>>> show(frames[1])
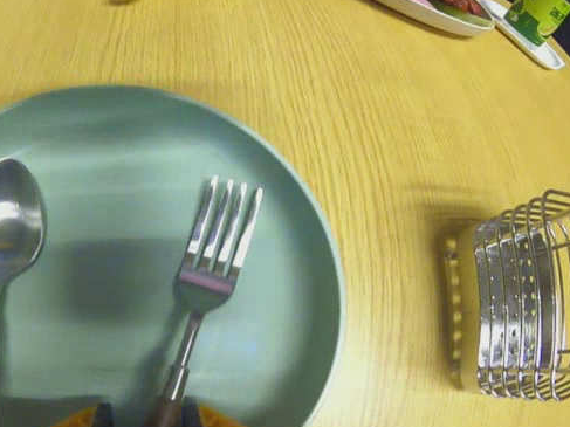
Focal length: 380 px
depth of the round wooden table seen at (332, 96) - 22.3 cm
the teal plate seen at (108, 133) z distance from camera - 16.4 cm
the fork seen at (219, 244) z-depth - 16.0 cm
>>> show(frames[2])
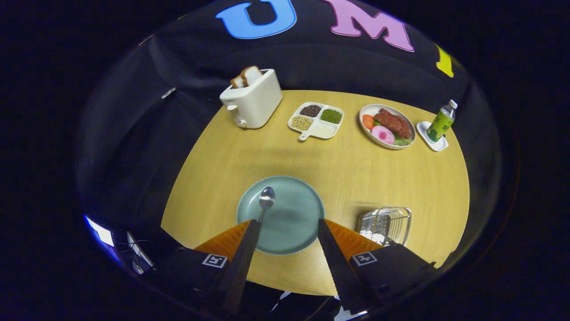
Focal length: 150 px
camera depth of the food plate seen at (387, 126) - 36.2 cm
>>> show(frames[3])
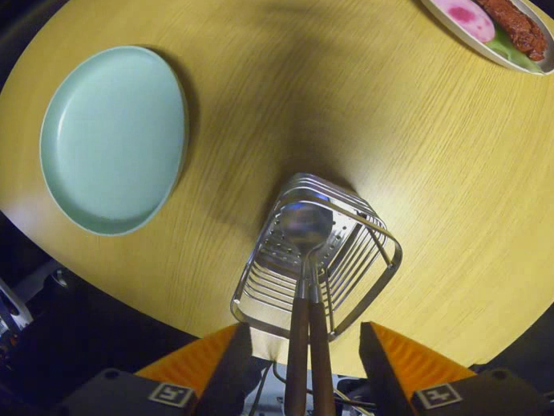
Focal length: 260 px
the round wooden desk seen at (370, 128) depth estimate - 19.8 cm
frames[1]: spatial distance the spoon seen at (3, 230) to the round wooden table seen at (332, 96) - 19.7 cm
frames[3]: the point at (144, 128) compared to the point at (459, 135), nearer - The point at (459, 135)
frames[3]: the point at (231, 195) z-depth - 23.0 cm
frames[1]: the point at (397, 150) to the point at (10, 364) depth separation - 10.1 cm
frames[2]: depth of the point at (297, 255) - 25.8 cm
